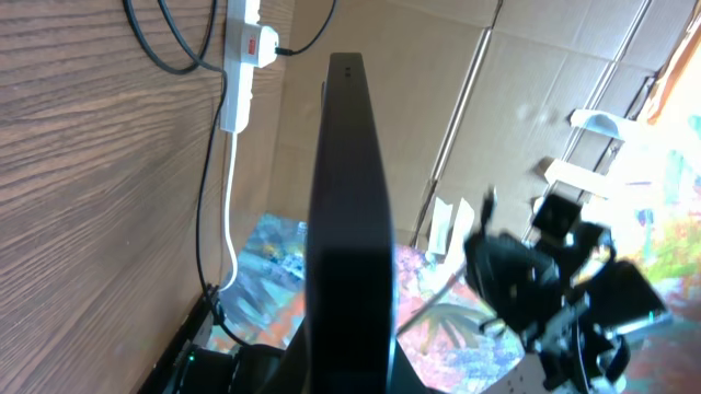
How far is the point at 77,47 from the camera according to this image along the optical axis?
22.5cm

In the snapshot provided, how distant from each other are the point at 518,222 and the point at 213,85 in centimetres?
90.6

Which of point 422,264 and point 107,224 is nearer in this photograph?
point 107,224

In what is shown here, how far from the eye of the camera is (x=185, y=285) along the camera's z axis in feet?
1.676

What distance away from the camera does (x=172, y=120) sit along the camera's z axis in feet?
1.209

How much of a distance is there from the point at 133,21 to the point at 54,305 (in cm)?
22.1

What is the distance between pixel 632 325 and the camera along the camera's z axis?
0.341 m

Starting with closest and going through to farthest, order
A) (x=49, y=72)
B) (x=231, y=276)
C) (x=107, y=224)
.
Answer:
(x=49, y=72) < (x=107, y=224) < (x=231, y=276)

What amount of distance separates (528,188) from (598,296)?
0.695 metres

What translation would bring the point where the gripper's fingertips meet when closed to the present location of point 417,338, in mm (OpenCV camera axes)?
(233, 461, 1147)

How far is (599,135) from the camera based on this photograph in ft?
3.017

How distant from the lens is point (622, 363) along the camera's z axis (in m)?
0.371

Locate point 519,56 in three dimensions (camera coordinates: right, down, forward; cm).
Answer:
(40.0, -33.6, 84.1)

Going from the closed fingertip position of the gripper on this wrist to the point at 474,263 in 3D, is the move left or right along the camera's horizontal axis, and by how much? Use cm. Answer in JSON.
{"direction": "right", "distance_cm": 10.6}

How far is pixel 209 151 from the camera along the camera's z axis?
48.5cm

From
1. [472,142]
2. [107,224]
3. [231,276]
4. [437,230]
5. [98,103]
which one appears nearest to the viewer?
[98,103]

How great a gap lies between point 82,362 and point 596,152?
3.681 ft

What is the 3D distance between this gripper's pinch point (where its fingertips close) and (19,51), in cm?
23.0

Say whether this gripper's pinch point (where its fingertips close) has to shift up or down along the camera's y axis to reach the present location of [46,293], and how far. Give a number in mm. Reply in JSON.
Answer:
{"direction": "down", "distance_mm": 34}

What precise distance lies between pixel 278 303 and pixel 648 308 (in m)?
1.026

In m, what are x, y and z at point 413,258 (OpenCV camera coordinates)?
(0.192, 0.190, 1.102)

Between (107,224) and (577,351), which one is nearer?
(107,224)

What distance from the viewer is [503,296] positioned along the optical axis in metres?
0.315

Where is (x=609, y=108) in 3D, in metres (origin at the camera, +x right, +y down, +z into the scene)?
(0.654, -0.225, 0.892)

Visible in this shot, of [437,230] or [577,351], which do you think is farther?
[437,230]

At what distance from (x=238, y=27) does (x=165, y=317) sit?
0.385m

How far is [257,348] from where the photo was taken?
492mm
